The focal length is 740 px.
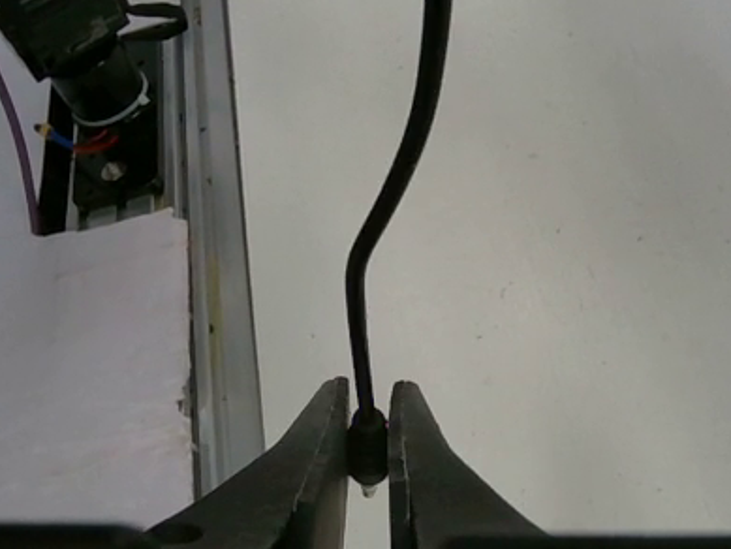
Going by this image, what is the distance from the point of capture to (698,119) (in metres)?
0.487

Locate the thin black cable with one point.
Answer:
[418,121]

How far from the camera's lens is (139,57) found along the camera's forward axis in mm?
658

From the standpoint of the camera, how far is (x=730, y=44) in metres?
0.521

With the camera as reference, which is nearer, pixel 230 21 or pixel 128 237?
pixel 128 237

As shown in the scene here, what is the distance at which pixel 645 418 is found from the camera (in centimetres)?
37.7

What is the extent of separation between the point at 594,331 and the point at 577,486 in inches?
3.64

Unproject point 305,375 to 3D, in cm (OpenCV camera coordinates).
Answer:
(-3.6, 6.1, 44.2)

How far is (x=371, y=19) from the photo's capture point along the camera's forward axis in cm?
63.0

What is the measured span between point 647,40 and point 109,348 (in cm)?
43.9

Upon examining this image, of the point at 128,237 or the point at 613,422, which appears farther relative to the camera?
the point at 128,237

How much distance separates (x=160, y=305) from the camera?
1.635 ft

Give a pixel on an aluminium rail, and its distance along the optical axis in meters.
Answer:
[220, 234], 0.531 meters

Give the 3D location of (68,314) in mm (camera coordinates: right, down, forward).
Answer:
(-203, 28, 514)

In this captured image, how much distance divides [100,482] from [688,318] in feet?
1.153

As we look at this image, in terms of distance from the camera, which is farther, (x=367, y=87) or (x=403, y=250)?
(x=367, y=87)

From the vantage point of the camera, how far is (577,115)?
0.515m

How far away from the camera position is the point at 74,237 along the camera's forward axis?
1.825 feet

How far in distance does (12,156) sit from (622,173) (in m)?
0.489
